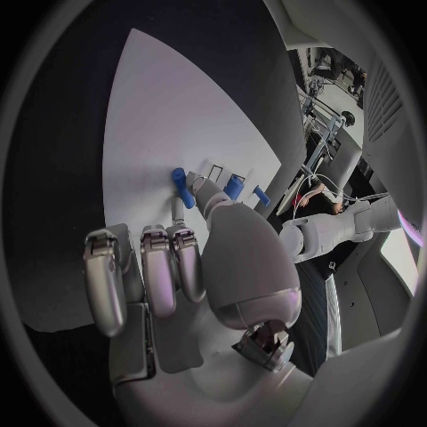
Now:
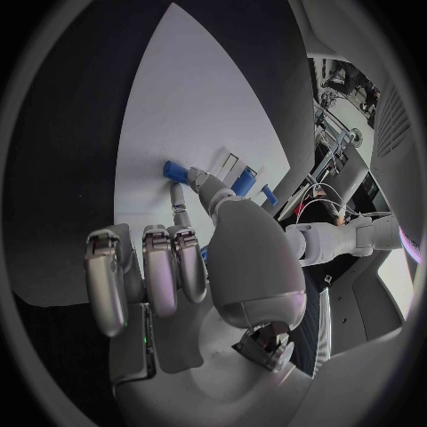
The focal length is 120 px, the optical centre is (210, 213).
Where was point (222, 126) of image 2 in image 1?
[202, 140]
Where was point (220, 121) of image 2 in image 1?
[199, 135]
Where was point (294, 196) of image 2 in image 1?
[291, 188]
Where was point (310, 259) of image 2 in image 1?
[309, 252]
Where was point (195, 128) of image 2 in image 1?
[174, 148]
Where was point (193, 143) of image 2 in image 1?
[174, 163]
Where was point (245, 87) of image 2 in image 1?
[221, 96]
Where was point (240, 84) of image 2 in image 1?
[215, 93]
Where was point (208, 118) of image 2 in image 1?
[186, 135]
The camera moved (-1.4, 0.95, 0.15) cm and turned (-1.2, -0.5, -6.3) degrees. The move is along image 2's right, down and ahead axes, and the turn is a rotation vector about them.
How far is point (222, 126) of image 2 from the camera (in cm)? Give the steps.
In image 1: (202, 140)
Lens distortion: too large to triangulate
Depth ≈ 11.8 cm
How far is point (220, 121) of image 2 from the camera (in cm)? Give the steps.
In image 1: (199, 135)
Lens distortion: too large to triangulate
Depth ≈ 11.2 cm
